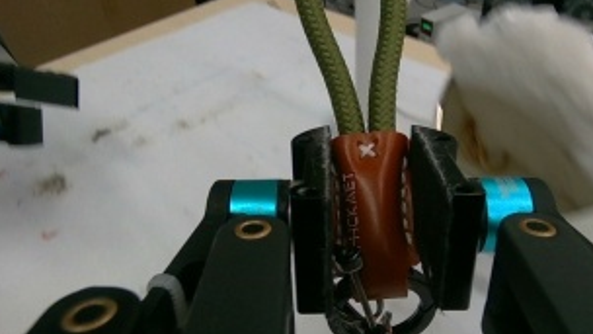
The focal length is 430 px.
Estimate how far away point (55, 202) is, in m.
0.315
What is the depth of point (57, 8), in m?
1.525
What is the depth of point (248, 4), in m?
0.578
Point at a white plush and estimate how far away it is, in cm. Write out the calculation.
Location: (560, 124)
Edge pixels: (524, 8), (588, 203)
Size in pixels = √((588 − 524)² + (203 − 8)²) = 205 px
True size ≈ 9.1 cm
Distance from the camera = focal length × true size ÷ size in pixels = 430 × 9.1 ÷ 205 = 19.1 cm
